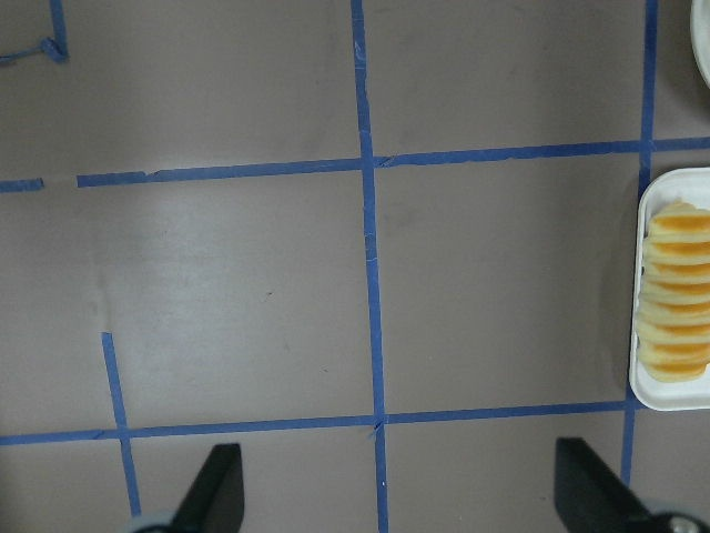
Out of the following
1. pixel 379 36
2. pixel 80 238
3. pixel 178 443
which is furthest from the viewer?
pixel 178 443

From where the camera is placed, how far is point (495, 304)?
1.534 ft

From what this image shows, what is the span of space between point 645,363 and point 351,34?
1.225 ft

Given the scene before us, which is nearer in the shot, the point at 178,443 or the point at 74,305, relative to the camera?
the point at 74,305

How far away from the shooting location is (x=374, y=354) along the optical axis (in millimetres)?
478

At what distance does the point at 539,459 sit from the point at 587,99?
0.334 meters

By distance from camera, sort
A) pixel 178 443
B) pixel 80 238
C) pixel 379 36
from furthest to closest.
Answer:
pixel 178 443 → pixel 80 238 → pixel 379 36

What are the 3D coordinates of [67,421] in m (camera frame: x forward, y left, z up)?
(0.491, 0.277, -0.148)

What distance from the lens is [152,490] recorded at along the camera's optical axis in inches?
19.97

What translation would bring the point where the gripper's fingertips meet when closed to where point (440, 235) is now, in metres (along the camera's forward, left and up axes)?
(0.295, -0.062, 0.085)

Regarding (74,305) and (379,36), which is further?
(74,305)

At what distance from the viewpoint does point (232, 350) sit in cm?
47.7

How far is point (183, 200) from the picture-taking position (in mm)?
447

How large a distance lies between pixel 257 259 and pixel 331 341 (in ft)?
0.329

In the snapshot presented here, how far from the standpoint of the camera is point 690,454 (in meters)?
0.499

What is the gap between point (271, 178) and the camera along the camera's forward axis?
444 millimetres

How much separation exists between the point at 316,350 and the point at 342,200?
0.140 meters

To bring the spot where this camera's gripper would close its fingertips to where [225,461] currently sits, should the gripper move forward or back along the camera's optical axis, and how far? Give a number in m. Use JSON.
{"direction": "back", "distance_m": 0.027}

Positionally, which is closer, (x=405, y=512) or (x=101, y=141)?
(x=101, y=141)

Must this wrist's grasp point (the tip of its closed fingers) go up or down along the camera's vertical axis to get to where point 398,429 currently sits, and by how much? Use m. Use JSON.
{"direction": "down", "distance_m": 0.098}

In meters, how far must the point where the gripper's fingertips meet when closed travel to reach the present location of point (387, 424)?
0.346

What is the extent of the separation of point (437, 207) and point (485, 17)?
0.515ft

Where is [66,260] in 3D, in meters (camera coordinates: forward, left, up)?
(0.458, 0.259, 0.005)

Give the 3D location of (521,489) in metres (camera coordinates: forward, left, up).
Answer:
(0.507, -0.162, -0.219)

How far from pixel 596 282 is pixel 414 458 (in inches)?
9.32

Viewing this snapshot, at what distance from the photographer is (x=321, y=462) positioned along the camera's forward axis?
50.1 centimetres

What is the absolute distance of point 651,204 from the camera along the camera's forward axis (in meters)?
0.446
